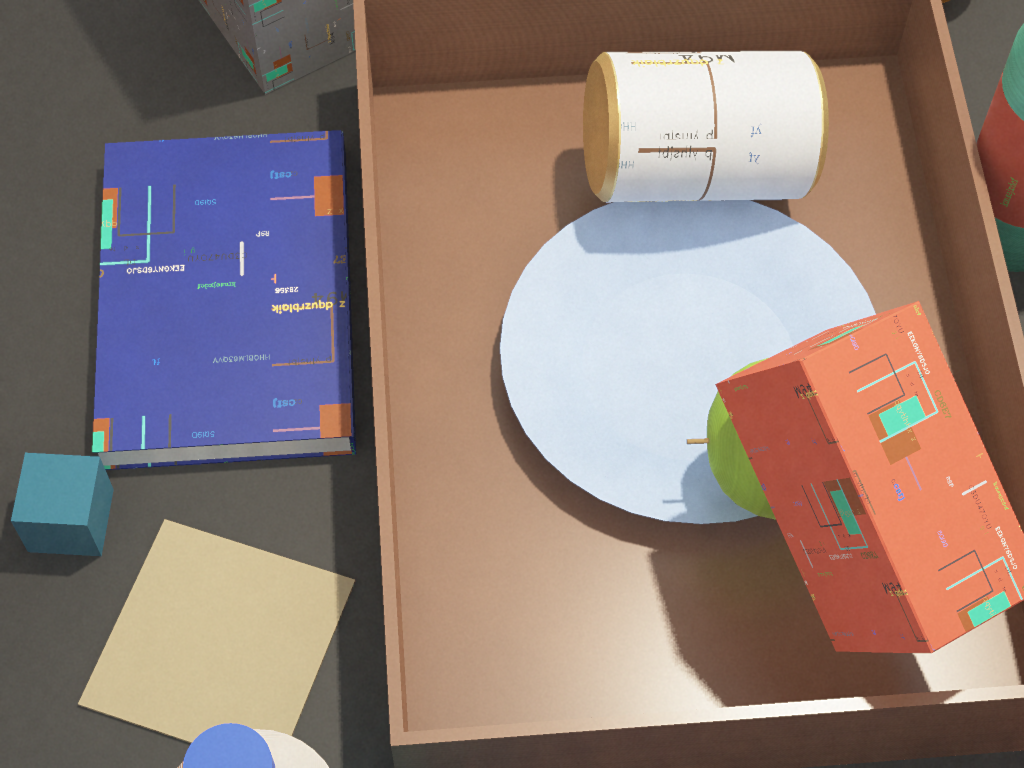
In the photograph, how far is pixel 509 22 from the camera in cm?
98.4

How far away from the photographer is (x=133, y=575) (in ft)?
2.91

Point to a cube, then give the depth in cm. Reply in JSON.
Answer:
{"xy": [62, 504], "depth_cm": 86.6}

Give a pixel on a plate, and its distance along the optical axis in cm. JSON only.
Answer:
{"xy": [660, 339], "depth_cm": 94.2}

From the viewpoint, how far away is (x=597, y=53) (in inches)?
39.86

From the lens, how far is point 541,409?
910mm

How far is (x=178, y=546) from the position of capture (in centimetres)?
89.2

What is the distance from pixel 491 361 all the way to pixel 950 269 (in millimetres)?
239

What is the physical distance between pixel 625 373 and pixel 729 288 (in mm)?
74

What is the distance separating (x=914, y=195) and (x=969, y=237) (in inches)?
2.96

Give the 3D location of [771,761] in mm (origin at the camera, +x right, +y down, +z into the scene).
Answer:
(115, 167, 831)

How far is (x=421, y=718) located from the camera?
0.85m

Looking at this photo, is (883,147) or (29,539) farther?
(883,147)

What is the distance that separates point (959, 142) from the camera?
92.7 cm

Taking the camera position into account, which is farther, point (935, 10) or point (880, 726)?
point (935, 10)

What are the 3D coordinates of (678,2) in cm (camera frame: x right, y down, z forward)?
(8.7, -19.9, 98.1)

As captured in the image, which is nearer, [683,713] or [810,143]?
[683,713]

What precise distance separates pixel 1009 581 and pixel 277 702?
0.33 m

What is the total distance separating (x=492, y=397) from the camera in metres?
0.93
